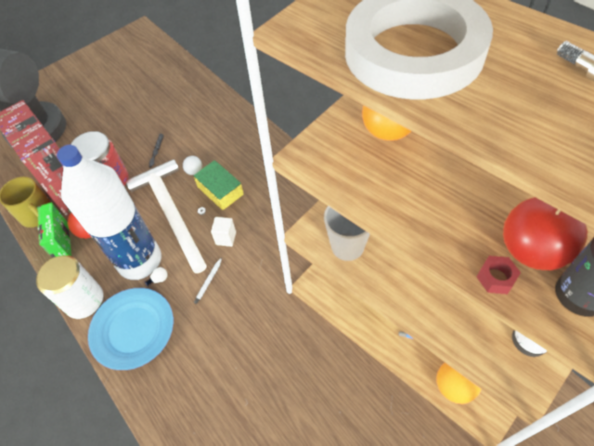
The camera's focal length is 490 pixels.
1. Please report the distance between the lens and the block near (224, 231). Measure in millimetres.
Close to 910 millimetres.
2. How far does the spot at pixel (21, 330) lie from the point of view of this shot? Measure in millimetres.
I'd say 1642 millimetres.
3. Which one's further back, the spot at pixel (302, 5) or the spot at pixel (389, 368)?
The spot at pixel (389, 368), it's more distant.
4. please estimate depth for the can near (70, 286)
Measure in millimetres.
The camera is 800 millimetres from the can near (70, 286).
5. Estimate the camera's range to the spot at pixel (580, 39). Measure in millimetres.
Roughly 413 millimetres.
6. How much depth separates the spot at pixel (126, 251) from the spot at pixel (25, 221)? Measure in millimetres.
Something like 144 millimetres.
